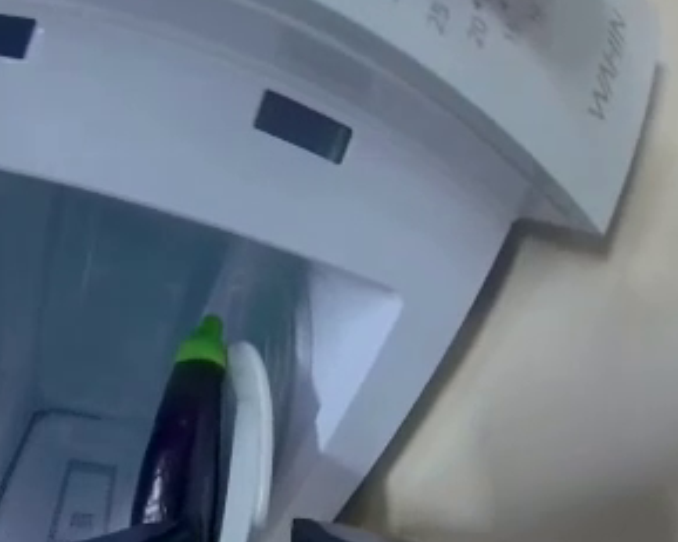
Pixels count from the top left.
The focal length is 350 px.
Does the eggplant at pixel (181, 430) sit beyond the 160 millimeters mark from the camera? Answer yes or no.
No.
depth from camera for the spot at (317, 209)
About 9.8 centimeters.
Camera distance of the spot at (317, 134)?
About 9.0 centimeters.
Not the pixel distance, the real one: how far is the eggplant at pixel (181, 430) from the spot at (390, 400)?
About 8.3 centimeters.
